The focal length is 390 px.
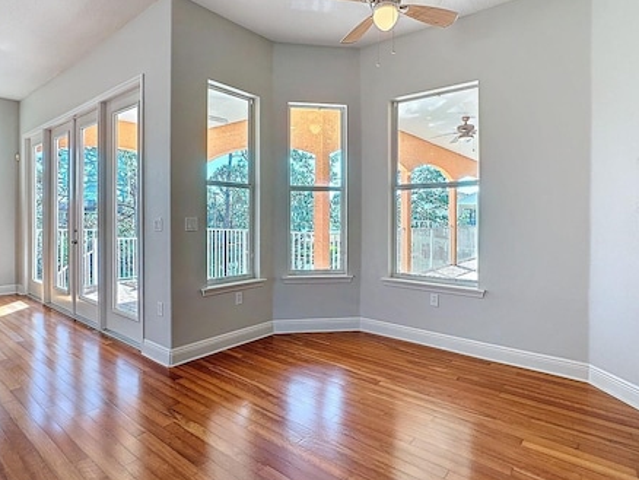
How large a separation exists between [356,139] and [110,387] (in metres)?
3.07

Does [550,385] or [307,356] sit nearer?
[550,385]

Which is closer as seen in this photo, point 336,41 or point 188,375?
point 188,375

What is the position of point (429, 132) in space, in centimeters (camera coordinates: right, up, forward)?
(105, 105, 376)

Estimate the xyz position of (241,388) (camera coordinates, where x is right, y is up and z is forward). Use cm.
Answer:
(-55, -103, 281)

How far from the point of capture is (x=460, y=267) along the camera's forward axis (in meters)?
3.61

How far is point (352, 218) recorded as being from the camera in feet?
13.5

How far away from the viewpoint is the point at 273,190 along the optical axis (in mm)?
4005

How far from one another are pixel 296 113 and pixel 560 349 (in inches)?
124

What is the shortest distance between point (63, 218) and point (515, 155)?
5.07 m

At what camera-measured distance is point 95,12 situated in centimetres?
330

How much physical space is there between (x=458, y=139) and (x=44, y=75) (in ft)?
16.4

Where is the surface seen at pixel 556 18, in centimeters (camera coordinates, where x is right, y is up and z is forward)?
(181, 171, 296)

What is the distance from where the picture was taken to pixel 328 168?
4.13 m

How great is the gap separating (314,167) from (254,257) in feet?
3.70

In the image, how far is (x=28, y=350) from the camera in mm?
3514

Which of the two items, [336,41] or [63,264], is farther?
[63,264]

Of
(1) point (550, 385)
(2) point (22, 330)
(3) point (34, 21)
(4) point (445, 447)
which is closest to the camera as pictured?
(4) point (445, 447)

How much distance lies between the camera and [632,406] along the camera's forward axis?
2600mm

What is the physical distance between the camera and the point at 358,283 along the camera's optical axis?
165 inches

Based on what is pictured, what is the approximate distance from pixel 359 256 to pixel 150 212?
207 centimetres

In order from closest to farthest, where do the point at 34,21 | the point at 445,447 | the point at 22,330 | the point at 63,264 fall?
the point at 445,447 < the point at 34,21 < the point at 22,330 < the point at 63,264

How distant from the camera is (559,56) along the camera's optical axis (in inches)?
117
